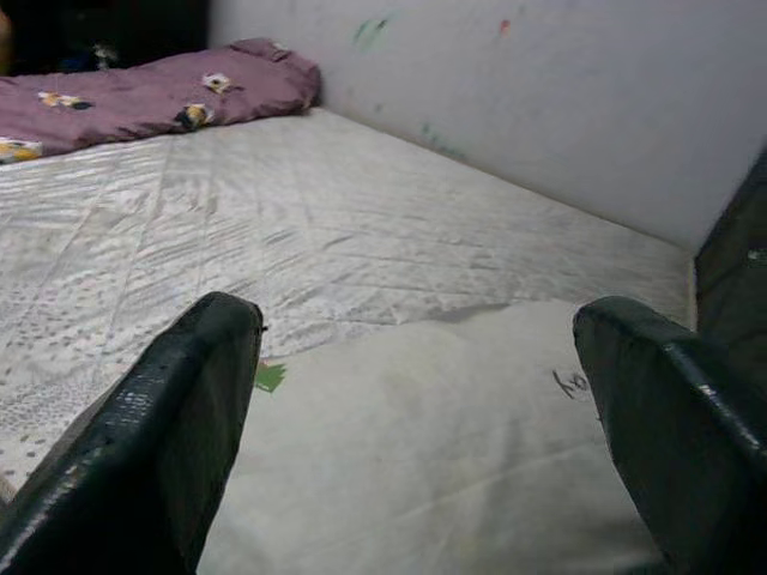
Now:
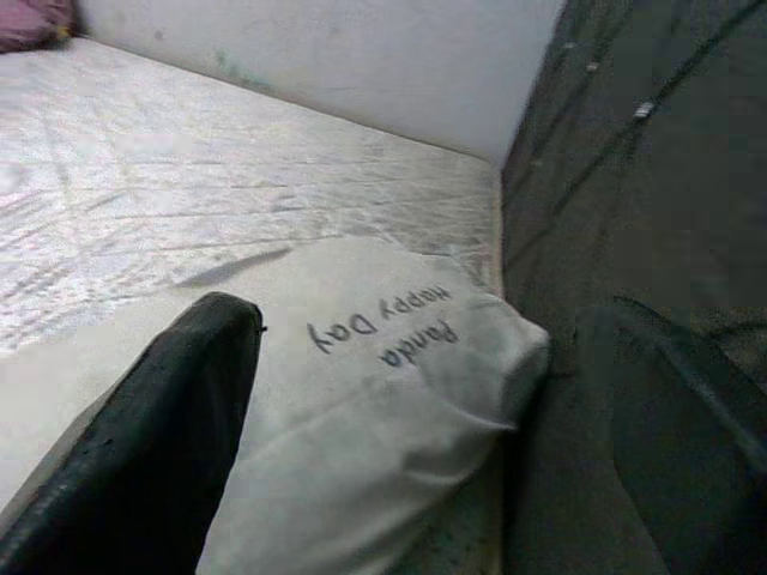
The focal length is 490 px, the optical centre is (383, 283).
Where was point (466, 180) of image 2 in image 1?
[656, 263]
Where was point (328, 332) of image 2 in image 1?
[570, 379]
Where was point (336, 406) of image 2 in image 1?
[581, 444]
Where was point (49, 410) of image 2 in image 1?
[365, 394]
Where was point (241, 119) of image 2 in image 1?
[441, 182]
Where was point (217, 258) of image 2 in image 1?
[427, 301]
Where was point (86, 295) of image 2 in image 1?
[329, 314]
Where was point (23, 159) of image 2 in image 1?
[282, 201]
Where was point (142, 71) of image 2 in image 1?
[361, 135]
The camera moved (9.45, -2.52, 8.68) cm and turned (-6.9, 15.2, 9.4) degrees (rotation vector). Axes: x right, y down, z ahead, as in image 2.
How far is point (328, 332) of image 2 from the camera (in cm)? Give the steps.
Same point in image 1: (570, 379)
Lens distortion: small
Without the rotation = (570, 379) rotated by (6.9, -15.2, -9.4) degrees = (438, 296)
Disparity in x = 438 − 328 = 110 px
Pixels from centre = 438 − 383 = 55 px
Depth = (focal length × move right − pixels from centre × move ahead) ÷ disparity = (490 × 9.45 − 55 × 8.68) ÷ 110 = (4630.5 − 477.4) ÷ 110 = 4153.1 ÷ 110 = 37.8 cm
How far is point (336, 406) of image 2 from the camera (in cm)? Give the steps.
Same point in image 1: (581, 444)
Lens distortion: small
Without the rotation = (581, 444) rotated by (6.9, -15.2, -9.4) degrees = (455, 351)
Disparity in x = 455 − 336 = 119 px
Pixels from centre = 455 − 383 = 72 px
Depth = (focal length × move right − pixels from centre × move ahead) ÷ disparity = (490 × 9.45 − 72 × 8.68) ÷ 119 = (4630.5 − 624.96) ÷ 119 = 4005.54 ÷ 119 = 33.7 cm
